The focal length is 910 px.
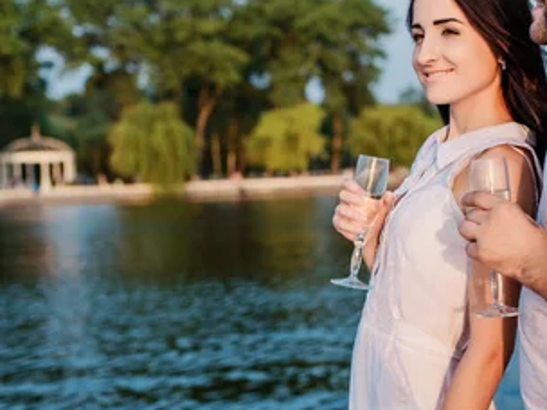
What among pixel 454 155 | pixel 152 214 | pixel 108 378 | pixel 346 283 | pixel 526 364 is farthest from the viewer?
pixel 152 214

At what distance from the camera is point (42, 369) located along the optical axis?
32.7 ft

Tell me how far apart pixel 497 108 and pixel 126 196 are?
39.2 m

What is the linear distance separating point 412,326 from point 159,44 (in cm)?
4692

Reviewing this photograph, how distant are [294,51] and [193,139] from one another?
11583 mm

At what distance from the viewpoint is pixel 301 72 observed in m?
49.5

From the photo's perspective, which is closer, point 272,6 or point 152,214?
point 152,214

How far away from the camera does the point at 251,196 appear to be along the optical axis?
40.7m

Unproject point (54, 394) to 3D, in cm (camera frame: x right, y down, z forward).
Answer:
(-205, 179, 878)

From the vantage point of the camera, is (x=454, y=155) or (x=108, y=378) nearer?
(x=454, y=155)

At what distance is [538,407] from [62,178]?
4666 centimetres

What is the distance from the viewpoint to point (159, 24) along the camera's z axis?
47570 mm

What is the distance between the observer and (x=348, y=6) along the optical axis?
165ft

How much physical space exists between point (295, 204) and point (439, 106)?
33.2 m

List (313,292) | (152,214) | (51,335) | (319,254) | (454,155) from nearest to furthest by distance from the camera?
(454,155)
(51,335)
(313,292)
(319,254)
(152,214)

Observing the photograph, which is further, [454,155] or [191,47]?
[191,47]

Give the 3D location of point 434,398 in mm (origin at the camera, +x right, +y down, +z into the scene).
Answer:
(268, 323, 1501)

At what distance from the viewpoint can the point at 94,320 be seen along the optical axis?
12734 millimetres

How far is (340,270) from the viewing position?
16.3 meters

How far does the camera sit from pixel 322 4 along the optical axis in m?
50.4

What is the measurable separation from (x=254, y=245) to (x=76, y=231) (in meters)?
7.35

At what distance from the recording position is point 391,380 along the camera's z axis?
154 centimetres

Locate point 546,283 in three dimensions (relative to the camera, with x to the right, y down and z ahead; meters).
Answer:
(0.35, 0.10, 1.13)
